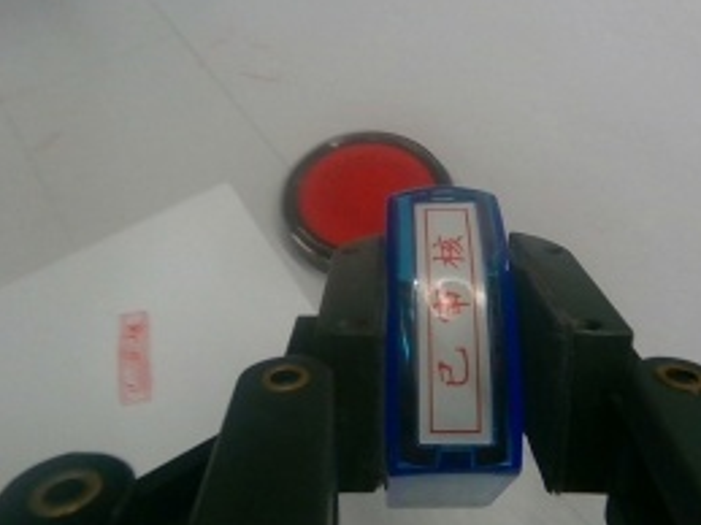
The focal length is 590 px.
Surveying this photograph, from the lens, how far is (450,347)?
8.3 cm

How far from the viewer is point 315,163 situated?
246 mm

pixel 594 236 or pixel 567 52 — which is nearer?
pixel 594 236

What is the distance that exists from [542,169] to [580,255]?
4.7cm

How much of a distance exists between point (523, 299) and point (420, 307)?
16mm

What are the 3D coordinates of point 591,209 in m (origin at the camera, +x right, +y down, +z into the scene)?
(0.102, -0.022, 0.241)

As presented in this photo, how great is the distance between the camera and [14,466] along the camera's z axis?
0.20 meters

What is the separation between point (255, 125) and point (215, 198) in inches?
1.77

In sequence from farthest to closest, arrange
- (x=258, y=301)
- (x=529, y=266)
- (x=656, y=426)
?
(x=258, y=301) > (x=529, y=266) > (x=656, y=426)

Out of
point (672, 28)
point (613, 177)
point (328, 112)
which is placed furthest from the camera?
point (672, 28)

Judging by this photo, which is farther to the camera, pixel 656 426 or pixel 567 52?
pixel 567 52

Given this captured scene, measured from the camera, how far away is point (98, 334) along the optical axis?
223 millimetres

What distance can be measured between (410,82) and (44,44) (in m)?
0.19

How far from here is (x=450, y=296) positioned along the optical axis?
86 millimetres

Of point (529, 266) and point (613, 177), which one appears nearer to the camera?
point (529, 266)

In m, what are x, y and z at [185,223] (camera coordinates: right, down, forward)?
(-0.067, -0.016, 0.248)

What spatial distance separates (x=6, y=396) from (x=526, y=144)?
0.23 metres

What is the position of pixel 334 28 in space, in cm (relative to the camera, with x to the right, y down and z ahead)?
(-0.8, -12.6, 31.5)

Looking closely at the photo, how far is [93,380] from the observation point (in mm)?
213

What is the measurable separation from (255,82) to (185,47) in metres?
0.05

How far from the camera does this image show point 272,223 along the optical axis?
246mm

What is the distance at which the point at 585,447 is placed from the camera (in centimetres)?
7.5

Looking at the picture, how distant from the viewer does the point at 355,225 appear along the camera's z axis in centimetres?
22.7
